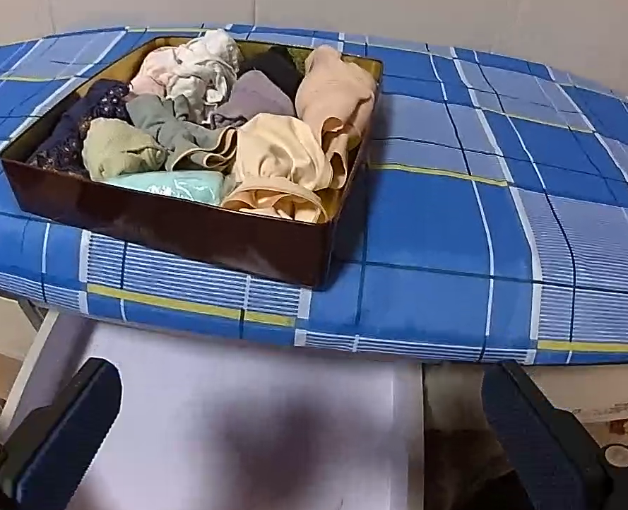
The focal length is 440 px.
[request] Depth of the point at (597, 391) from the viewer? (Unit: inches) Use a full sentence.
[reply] The z-distance from the camera to the point at (597, 391) is 18.7 inches.
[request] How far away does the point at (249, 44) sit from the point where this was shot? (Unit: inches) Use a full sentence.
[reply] In camera coordinates, the point at (249, 44) has a depth of 17.9 inches.
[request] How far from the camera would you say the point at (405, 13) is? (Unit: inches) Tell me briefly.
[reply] The depth of the point at (405, 13) is 23.9 inches.
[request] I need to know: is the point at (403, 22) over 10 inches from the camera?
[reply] yep
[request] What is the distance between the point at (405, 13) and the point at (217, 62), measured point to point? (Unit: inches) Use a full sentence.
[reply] Taking depth into account, the point at (405, 13) and the point at (217, 62) are 14.7 inches apart.
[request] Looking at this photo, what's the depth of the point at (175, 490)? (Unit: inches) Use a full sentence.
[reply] From the lens, the point at (175, 490) is about 16.2 inches away.
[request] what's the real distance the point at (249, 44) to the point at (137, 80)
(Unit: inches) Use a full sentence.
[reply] The segment joining the point at (249, 44) and the point at (137, 80) has a length of 5.3 inches.
